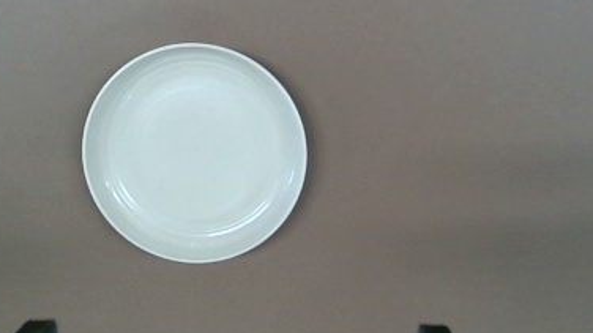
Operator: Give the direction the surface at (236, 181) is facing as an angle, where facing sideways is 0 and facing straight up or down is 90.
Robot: 88°.
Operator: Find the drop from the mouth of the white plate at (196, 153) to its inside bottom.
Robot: 0.017 m.
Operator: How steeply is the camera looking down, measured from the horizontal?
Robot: 76°.
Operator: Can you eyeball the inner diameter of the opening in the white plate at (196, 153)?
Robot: 0.185 m.
